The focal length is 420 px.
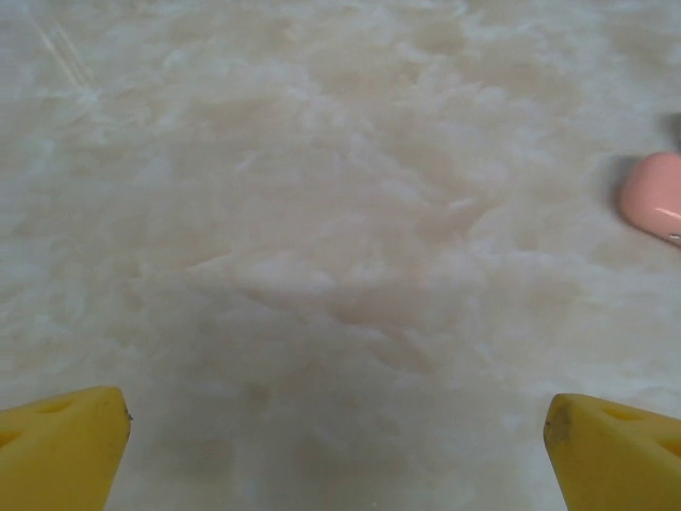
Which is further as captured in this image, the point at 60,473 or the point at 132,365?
the point at 132,365

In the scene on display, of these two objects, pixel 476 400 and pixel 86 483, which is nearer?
pixel 86 483

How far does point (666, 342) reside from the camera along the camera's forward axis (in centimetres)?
18.1

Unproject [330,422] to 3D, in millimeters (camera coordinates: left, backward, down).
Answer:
(1, -168, 65)

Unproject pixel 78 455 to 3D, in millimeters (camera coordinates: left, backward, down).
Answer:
(49, -79, 37)

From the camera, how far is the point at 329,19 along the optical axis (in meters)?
0.29

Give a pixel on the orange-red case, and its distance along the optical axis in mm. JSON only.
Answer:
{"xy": [654, 197], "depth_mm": 197}

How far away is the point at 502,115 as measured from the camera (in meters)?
0.25

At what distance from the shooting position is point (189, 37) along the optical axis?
285mm

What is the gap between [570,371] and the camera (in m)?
0.18

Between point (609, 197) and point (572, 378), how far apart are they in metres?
0.10

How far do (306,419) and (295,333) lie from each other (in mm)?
37

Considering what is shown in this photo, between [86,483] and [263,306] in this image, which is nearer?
[86,483]

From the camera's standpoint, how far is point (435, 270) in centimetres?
19.9

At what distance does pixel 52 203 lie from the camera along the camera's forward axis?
8.70 inches

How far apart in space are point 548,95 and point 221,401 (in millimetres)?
253

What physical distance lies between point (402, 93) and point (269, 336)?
0.17 metres

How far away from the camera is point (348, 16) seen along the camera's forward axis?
0.29 m
